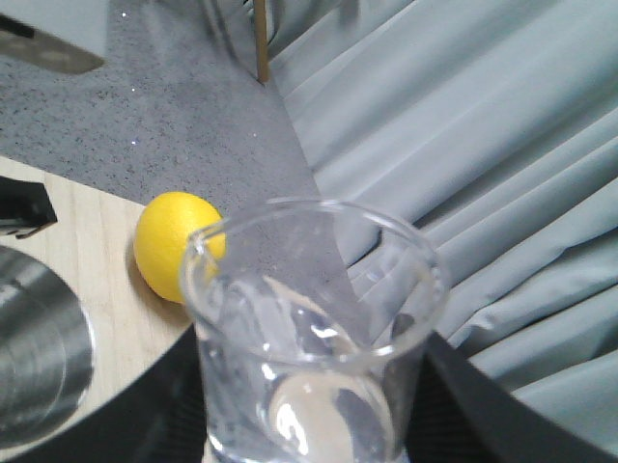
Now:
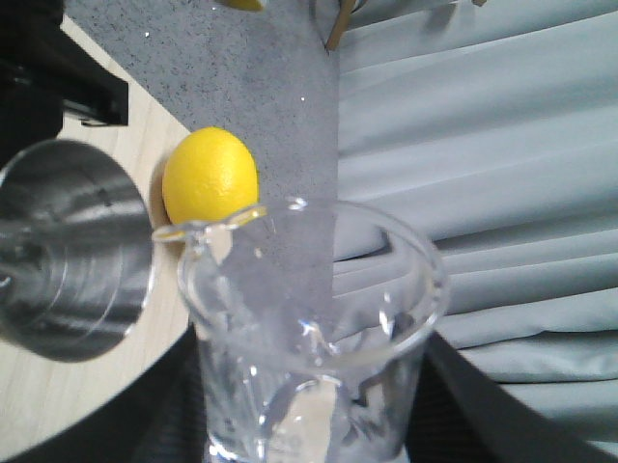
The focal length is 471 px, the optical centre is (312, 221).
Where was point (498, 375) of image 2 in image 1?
[540, 310]
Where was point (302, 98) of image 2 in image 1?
[254, 135]
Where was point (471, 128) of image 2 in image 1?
[421, 93]
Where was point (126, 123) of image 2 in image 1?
[55, 220]
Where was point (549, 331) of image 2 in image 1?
[571, 246]
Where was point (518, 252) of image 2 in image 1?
[511, 186]
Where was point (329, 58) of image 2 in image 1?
[266, 89]
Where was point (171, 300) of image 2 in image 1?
hidden
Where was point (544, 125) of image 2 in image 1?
[485, 61]
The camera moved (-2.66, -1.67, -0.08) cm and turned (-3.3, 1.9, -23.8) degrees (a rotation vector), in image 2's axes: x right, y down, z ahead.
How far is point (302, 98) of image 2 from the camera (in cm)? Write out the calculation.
In image 1: (254, 135)
Lens distortion: small
Corrected for the turn = (254, 135) rotated by (3.3, -1.9, 23.8) degrees = (284, 87)
Disparity in x = 284 − 302 = -18 px
Pixels from centre = 284 − 312 = -28 px
Depth = (focal length × move right − pixels from centre × move ahead) ÷ disparity = (471 × (-2.66) − (-28) × (-0.08)) ÷ (-18) = (-1252.86 − 2.24) ÷ (-18) = -1255.1 ÷ (-18) = 69.7 cm
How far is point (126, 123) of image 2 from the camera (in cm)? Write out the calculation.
In image 1: (55, 220)
Lens distortion: small
Corrected for the turn = (55, 220) rotated by (3.3, -1.9, 23.8) degrees = (61, 84)
Disparity in x = 61 − 126 = -65 px
Pixels from centre = 61 − 312 = -251 px
Depth = (focal length × move right − pixels from centre × move ahead) ÷ disparity = (471 × (-2.66) − (-251) × (-0.08)) ÷ (-65) = (-1252.86 − 20.08) ÷ (-65) = -1272.94 ÷ (-65) = 19.6 cm
